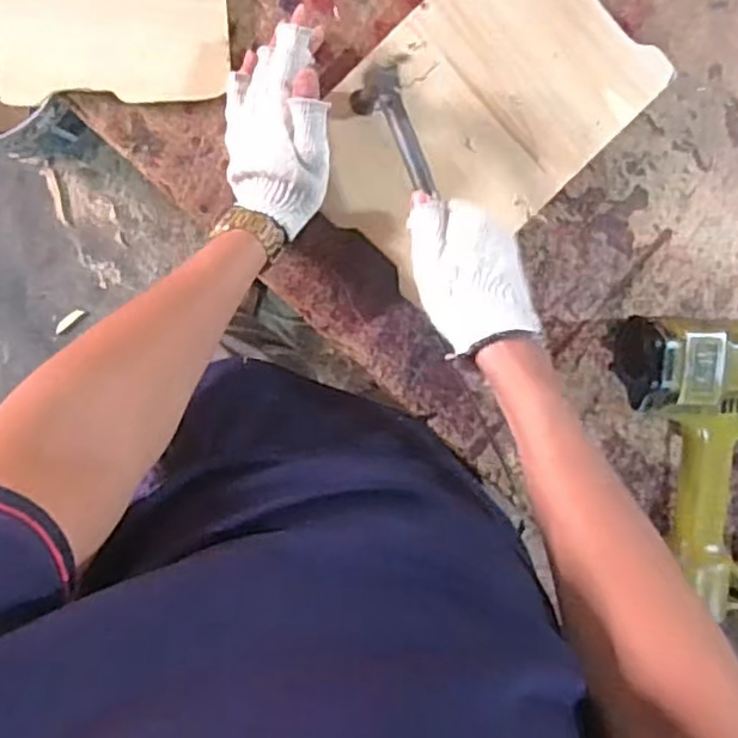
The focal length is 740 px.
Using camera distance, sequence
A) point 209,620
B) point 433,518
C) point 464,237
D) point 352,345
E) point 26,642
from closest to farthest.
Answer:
point 26,642
point 209,620
point 433,518
point 464,237
point 352,345

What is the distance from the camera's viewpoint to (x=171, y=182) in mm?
584

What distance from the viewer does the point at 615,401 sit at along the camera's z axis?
665 mm

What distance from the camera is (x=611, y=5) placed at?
0.609 m

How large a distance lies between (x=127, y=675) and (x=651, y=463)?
20.73 inches

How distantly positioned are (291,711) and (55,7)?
52.7 centimetres

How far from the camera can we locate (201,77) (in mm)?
564

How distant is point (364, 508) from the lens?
39.9cm

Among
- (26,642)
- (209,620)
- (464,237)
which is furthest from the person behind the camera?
(464,237)

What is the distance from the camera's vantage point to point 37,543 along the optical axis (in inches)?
11.59

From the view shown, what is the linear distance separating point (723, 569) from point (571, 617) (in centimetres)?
26.4

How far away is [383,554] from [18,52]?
46.7cm

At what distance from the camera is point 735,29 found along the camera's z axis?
62.5cm

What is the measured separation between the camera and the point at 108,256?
1.272m

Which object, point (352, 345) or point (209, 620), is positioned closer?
point (209, 620)

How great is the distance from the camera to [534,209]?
23.64 inches

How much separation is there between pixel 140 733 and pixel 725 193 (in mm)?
610

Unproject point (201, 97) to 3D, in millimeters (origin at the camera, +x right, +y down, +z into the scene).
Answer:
(-137, -222, 570)

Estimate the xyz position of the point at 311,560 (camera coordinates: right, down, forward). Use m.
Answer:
(-0.029, 0.086, 0.356)

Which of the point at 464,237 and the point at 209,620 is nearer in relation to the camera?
the point at 209,620

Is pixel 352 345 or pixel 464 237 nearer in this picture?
pixel 464 237

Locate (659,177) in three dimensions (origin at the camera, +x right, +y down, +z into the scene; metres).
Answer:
(0.242, -0.165, 0.638)

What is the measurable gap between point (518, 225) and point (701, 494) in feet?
0.869
